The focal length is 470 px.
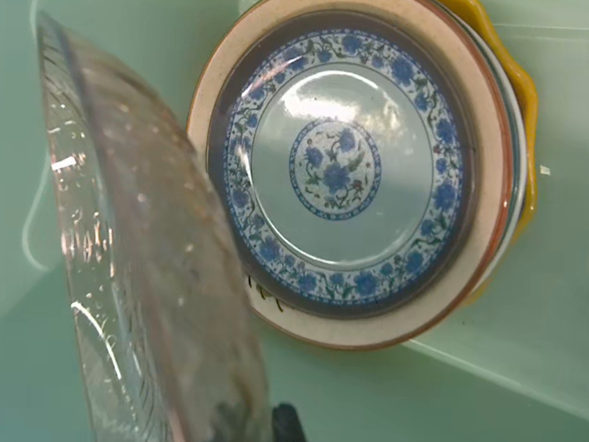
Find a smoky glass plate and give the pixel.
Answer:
(138, 268)

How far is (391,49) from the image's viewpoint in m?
0.224

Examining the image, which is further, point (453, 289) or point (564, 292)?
point (564, 292)

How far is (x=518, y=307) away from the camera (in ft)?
0.893

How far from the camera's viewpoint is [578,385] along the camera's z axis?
0.267m

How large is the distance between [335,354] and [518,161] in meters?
0.143

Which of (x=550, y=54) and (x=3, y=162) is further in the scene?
(x=550, y=54)

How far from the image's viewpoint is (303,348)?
287 mm

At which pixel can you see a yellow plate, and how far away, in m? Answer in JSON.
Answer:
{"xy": [527, 101], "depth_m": 0.228}

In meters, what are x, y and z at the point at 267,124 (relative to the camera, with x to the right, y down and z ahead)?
(-0.016, -0.054, 0.271)

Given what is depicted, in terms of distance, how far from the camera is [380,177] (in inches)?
9.72

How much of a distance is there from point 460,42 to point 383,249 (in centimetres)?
10.1

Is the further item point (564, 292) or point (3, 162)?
point (564, 292)

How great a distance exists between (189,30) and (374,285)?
17.6 centimetres

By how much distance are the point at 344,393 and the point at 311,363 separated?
0.082ft

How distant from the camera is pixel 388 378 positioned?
0.276 meters

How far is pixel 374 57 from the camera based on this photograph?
0.761 ft

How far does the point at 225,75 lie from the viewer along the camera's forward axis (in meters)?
0.262

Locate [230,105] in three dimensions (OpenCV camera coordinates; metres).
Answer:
(-0.038, -0.065, 0.270)
